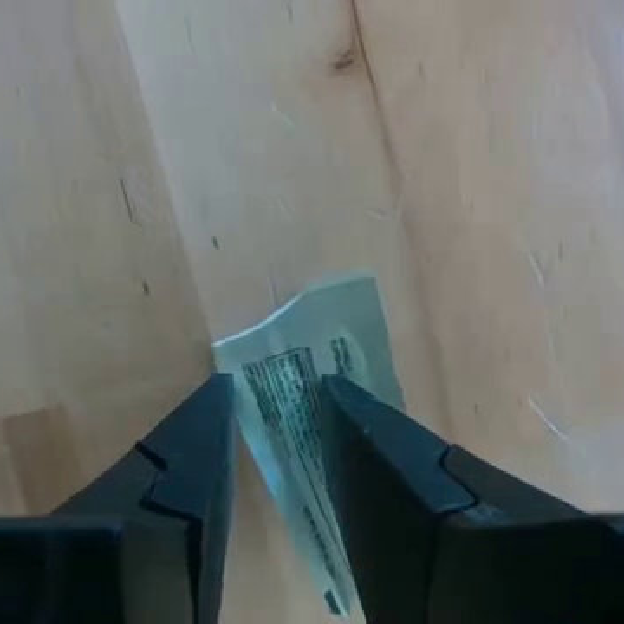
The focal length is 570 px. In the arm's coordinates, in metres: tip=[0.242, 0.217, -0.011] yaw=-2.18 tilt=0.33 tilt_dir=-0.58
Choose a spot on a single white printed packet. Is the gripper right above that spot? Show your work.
Single white printed packet: at (312, 375)
Where the gripper would land: (291, 403)
Gap right in the image ≈ 0.004 m
Gap up in the image ≈ 0.005 m
Image right, in the arm's axes = (cos(yaw), sin(yaw)) = (cos(-2.18), sin(-2.18)) = (-0.572, -0.820)
Image up, in the arm's axes = (-sin(yaw), cos(yaw)) = (0.820, -0.572)
Move = gap right × image right + gap up × image up = 0.004 × (-0.572, -0.820) + 0.005 × (0.820, -0.572) = (0.002, -0.006) m
New position = tip + move = (0.242, 0.217) + (0.002, -0.006) = (0.244, 0.211) m
Distance to move = √(0.002² + (-0.006)²) = 0.006 m
Lined up (within 0.02 m)? 0.006 < 0.02, so yes
